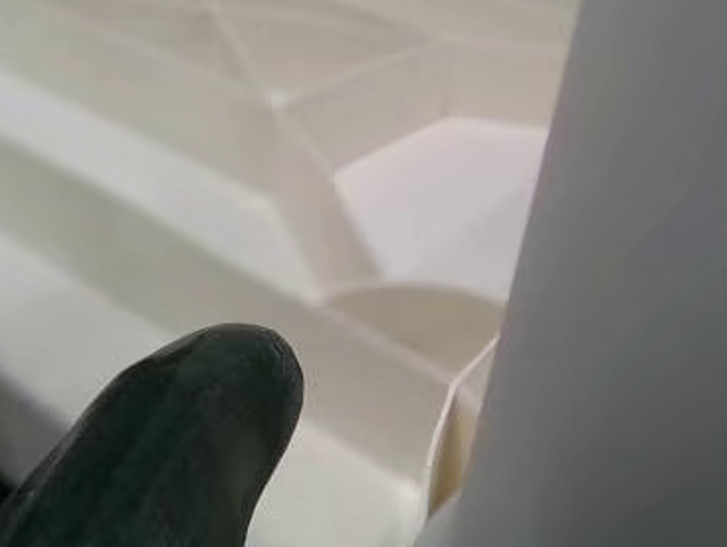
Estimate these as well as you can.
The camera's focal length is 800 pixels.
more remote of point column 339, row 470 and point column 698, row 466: point column 339, row 470
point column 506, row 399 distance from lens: 67 mm
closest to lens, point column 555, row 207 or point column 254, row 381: point column 555, row 207
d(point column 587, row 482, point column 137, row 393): 41 mm
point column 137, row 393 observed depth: 76 mm
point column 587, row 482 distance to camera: 59 mm
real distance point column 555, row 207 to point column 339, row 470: 91 mm
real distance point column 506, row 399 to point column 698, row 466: 18 mm
